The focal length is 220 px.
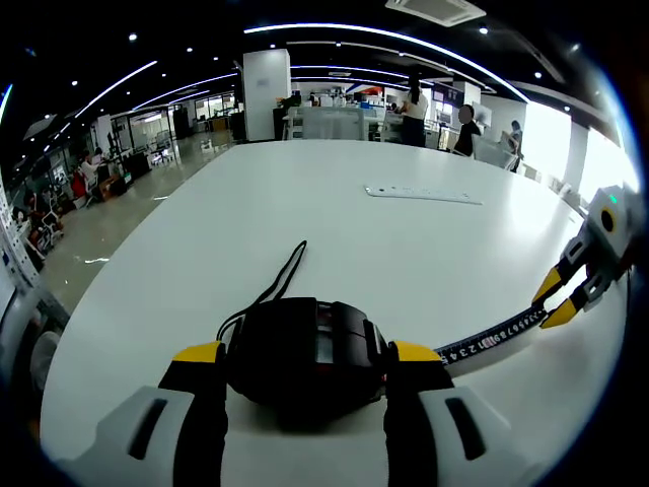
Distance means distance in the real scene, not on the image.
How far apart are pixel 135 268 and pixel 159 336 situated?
0.137 metres

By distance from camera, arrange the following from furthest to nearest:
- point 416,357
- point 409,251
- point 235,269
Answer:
1. point 409,251
2. point 235,269
3. point 416,357

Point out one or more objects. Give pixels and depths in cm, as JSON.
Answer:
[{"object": "black tape measure case", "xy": [304, 349], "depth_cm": 7.5}]

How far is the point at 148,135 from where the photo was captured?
3727 millimetres

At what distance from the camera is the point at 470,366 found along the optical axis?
0.401 ft

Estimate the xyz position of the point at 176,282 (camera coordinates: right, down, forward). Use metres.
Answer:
(-0.157, 0.042, 0.209)

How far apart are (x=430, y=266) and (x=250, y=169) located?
1.545 ft

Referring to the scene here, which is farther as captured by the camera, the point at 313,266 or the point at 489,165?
the point at 489,165

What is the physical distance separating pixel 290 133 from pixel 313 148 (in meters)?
2.340

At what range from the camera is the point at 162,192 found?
101.03 inches

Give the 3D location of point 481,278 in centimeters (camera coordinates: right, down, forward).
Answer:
(21.0, 4.0, 20.7)

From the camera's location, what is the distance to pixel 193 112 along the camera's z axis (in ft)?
15.510

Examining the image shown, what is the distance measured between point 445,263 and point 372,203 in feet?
0.549

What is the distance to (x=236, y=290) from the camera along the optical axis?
204 millimetres

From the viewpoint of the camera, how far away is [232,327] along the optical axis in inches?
6.68

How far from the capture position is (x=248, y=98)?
4.187 m

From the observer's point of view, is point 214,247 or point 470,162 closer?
point 214,247

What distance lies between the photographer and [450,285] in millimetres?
203
